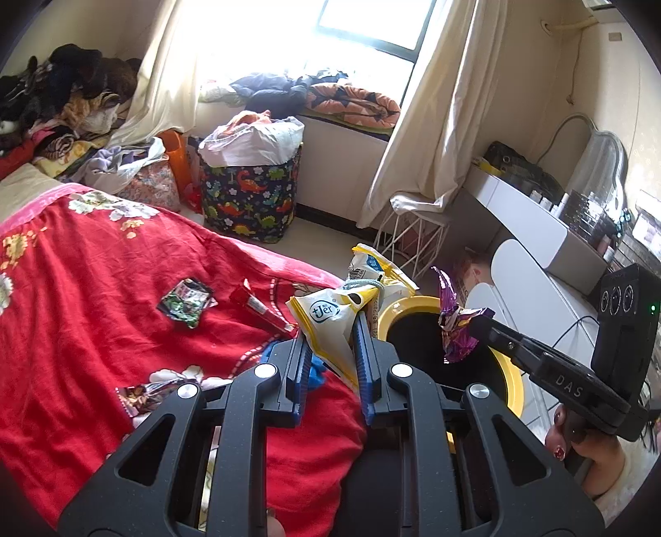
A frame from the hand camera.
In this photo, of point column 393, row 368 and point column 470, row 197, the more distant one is point column 470, row 197.
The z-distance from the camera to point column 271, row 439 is 18.8 centimeters.
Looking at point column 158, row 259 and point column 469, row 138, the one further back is point column 469, row 138.
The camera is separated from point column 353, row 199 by 152.7 centimeters.
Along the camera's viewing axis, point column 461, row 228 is 139.4 centimeters out.
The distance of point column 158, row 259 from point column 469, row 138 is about 136.1 centimeters.
